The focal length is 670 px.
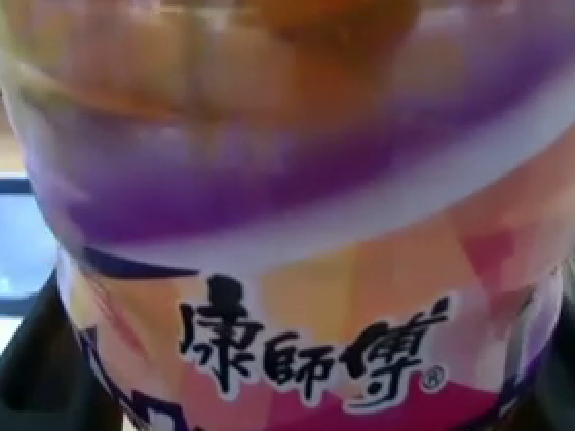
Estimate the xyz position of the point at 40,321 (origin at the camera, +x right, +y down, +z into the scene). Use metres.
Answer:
(-0.034, 0.015, 0.090)

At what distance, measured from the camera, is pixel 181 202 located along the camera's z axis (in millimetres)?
58

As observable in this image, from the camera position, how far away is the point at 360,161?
0.06 m

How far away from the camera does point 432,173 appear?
0.189 feet

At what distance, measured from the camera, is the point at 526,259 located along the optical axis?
67 millimetres

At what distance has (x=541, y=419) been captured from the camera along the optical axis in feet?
0.27

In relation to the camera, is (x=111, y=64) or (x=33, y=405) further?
(x=33, y=405)

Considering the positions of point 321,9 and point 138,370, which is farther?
point 138,370

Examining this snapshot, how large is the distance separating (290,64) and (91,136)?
0.063 feet

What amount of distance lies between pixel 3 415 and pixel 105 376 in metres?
0.01

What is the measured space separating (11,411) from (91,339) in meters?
0.01

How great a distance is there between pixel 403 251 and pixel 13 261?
0.884 ft

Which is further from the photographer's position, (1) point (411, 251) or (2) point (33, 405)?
(2) point (33, 405)

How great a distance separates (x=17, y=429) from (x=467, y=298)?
0.172ft

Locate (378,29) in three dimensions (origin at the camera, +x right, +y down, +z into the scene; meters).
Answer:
(0.007, -0.014, 0.051)

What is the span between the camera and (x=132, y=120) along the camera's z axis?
0.06 m

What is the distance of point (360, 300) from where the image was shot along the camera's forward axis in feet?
0.20

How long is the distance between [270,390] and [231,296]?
0.46 inches

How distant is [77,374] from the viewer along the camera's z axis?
0.281 feet

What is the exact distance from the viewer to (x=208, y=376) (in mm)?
67

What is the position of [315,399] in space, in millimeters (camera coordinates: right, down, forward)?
(3, 18, 67)
